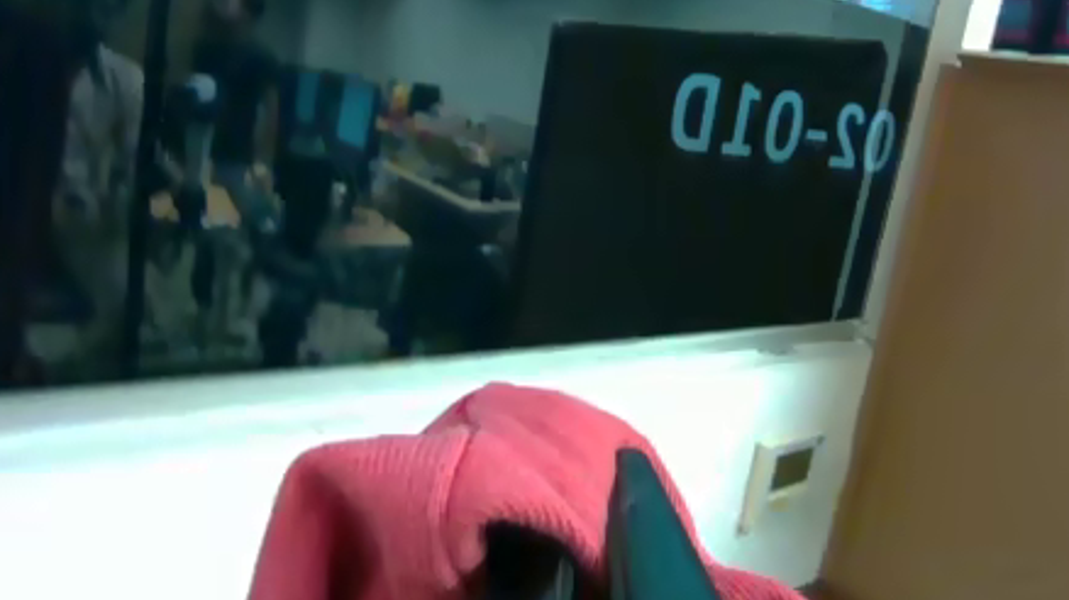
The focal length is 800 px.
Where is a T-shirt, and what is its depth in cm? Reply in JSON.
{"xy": [237, 62], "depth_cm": 57.5}
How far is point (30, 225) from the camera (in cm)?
52.3
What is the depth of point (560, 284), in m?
0.797
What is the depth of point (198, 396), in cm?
60.3
